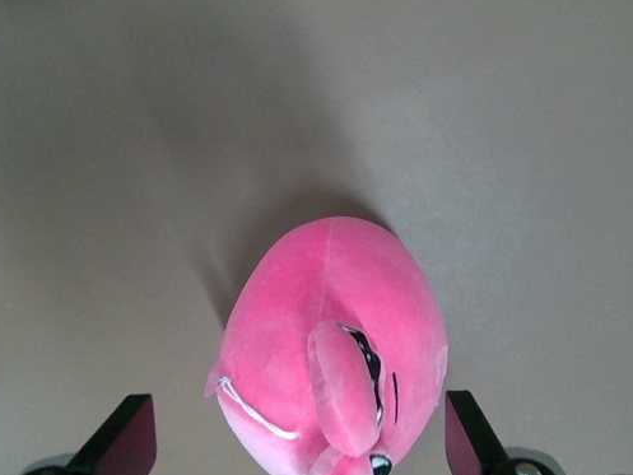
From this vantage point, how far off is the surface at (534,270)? The camera is 0.388 m from the surface at (534,270).
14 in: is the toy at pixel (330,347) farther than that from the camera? no
